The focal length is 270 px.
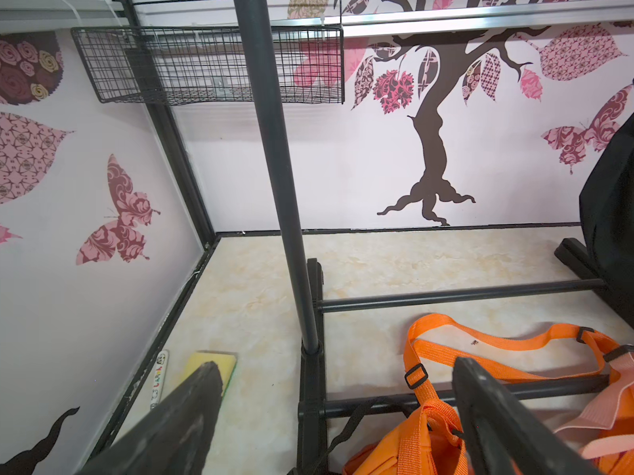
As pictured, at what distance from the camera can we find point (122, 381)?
47.6 centimetres

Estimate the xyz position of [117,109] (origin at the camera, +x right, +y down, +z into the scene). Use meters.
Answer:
(-0.336, -0.204, 0.465)

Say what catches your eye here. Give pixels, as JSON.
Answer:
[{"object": "yellow sponge", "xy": [202, 361]}]

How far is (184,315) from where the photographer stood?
52.2 centimetres

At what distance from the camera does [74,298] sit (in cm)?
40.3

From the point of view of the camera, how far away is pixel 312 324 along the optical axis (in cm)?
35.2

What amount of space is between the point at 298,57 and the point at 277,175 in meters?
0.372

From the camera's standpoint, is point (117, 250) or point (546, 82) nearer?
point (117, 250)

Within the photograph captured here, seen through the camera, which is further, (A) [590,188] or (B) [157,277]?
(B) [157,277]

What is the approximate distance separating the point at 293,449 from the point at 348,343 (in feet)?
0.507

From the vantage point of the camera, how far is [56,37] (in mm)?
371

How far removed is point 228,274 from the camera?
59.3 centimetres

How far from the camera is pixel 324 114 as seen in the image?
1.817 feet

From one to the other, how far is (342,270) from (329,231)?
144 mm

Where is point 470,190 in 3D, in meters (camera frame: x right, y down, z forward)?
(0.387, -0.112, 0.642)

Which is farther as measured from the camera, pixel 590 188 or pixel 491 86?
pixel 491 86

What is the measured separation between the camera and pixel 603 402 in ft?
1.020

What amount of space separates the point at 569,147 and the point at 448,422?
0.676 meters
